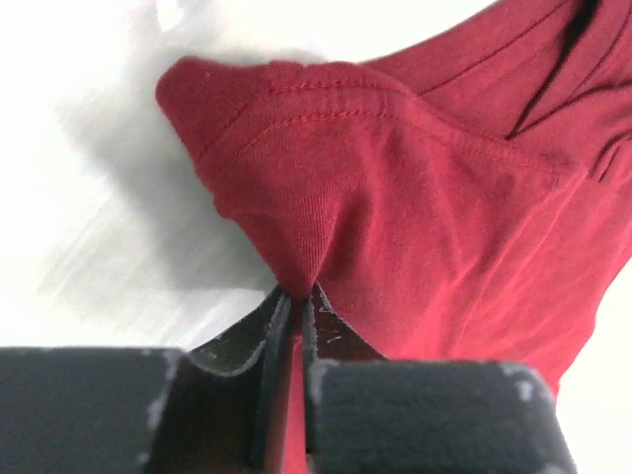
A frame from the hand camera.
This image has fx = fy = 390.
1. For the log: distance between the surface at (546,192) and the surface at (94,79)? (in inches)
Around 7.0 inches, point to point.
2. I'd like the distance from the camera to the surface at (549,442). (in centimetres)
It's about 3.0 centimetres away.
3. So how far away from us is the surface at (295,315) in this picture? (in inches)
Depth: 4.0 inches.
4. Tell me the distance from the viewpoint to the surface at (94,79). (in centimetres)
9.1 centimetres, roughly.
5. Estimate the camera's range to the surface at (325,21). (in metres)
Approximately 0.107 metres.
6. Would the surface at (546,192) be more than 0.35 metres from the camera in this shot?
no
